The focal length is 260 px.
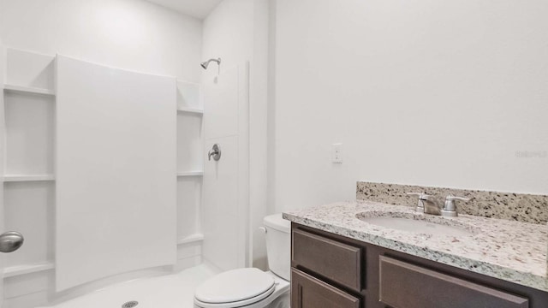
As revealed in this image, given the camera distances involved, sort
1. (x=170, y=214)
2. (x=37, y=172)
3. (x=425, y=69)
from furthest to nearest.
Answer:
(x=170, y=214) → (x=37, y=172) → (x=425, y=69)

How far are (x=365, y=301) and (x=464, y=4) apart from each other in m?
1.16

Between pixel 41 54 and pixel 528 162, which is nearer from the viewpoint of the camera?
pixel 528 162

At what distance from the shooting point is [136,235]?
6.97 ft

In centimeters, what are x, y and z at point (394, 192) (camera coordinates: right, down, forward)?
(56, 18, 124)

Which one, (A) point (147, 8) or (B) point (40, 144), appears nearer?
(B) point (40, 144)

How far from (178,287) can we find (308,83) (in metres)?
1.84

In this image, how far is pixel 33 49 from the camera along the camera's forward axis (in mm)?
1843

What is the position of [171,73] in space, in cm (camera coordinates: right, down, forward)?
(-94, -75, 243)

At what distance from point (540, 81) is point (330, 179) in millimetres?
952

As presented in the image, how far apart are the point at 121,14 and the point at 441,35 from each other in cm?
234

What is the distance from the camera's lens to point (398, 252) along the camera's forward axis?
707 millimetres

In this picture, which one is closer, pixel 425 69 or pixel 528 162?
pixel 528 162

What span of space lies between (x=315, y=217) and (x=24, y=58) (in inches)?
86.8

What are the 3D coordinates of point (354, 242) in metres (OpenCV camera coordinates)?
(0.25, 0.27, 0.82)

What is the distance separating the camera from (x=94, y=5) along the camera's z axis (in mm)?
2068

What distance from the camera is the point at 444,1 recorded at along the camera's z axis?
42.9 inches

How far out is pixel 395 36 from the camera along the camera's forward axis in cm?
126

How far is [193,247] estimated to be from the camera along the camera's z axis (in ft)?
8.12

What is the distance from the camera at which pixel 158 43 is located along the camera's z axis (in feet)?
7.77

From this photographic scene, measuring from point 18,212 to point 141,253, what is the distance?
0.85 metres

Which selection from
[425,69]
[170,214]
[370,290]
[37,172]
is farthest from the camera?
[170,214]

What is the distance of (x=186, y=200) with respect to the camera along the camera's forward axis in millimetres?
2459
